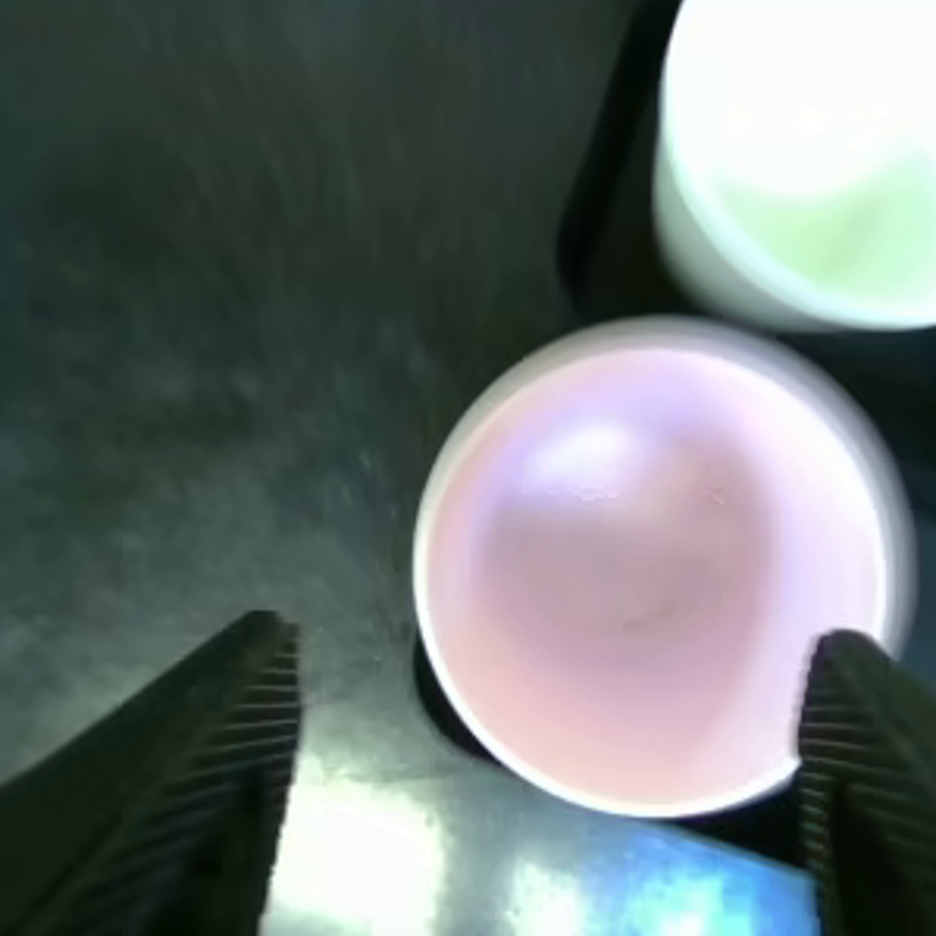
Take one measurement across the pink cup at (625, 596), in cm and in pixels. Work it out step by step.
Real size ≈ 7.8 cm
Endpoints: (492, 753), (815, 374)
Size in pixels = √((815 - 492)² + (753 - 374)²) = 498 px
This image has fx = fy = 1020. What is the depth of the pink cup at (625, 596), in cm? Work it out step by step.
Depth = focal length × real size / size in pixels = 1020 × 7.8 / 498 = 16.0 cm
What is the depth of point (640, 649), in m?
0.17
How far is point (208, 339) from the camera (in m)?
0.25
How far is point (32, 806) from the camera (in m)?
0.07
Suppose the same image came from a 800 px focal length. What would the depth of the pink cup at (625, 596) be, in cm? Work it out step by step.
Depth = focal length × real size / size in pixels = 800 × 7.8 / 498 = 12.5 cm
